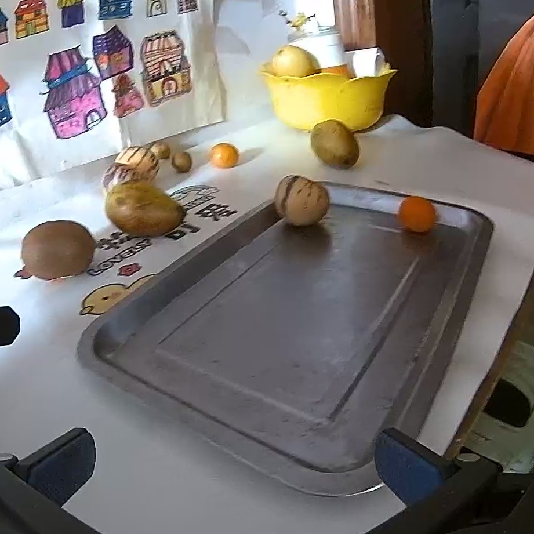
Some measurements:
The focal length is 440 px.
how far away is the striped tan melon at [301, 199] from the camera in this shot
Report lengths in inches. 13.3 in
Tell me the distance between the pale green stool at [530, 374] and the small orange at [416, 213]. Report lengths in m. 0.491 m
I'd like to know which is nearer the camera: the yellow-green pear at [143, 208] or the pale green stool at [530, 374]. The yellow-green pear
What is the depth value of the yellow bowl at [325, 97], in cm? 51.1 cm
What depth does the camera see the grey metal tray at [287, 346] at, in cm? 25.0 cm
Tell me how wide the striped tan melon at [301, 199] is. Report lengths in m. 0.046 m
